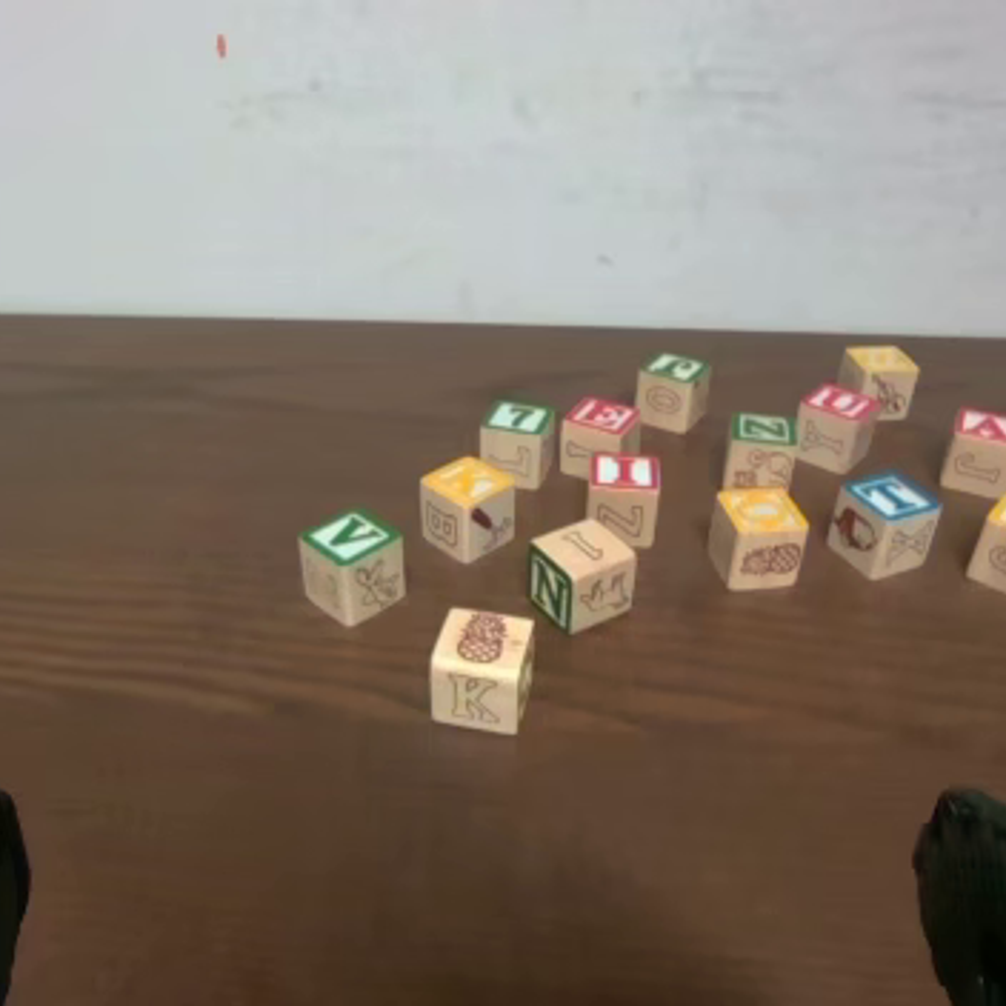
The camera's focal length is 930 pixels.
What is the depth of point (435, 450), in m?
0.479
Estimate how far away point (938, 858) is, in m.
0.093
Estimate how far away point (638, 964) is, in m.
0.251
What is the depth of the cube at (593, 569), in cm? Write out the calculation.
True size ≈ 4.4 cm
Edge pixels: (530, 596), (633, 554)
Size in the image = √((633 − 530)² + (596 − 554)²) = 111 px
Depth = focal length × true size ÷ size in the image = 930 × 4.4 ÷ 111 = 36.9 cm
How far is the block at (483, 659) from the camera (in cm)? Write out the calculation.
True size ≈ 3.9 cm
Edge pixels: (472, 726), (491, 613)
Size in the image = √((491 − 472)² + (726 − 613)²) = 115 px
Depth = focal length × true size ÷ size in the image = 930 × 3.9 ÷ 115 = 31.5 cm
